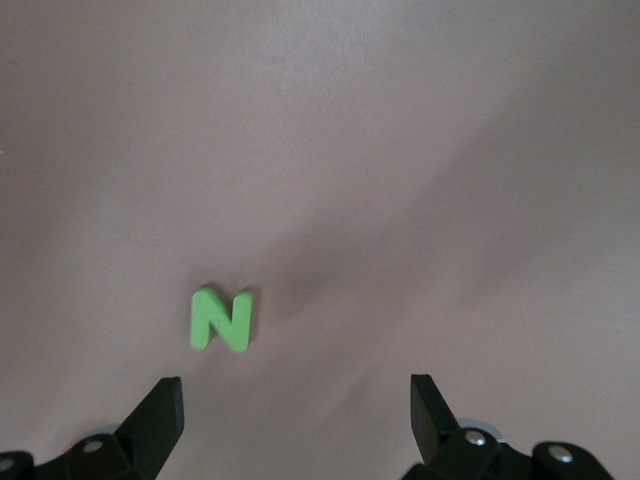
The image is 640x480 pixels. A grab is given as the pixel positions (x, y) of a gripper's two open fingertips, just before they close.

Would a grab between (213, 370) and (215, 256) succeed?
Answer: Yes

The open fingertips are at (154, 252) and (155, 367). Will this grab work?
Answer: No

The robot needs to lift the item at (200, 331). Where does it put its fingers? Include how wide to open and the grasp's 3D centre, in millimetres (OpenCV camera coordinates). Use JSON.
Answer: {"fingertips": [[173, 310], [273, 321]], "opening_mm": 52, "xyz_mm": [-52, 39, 202]}

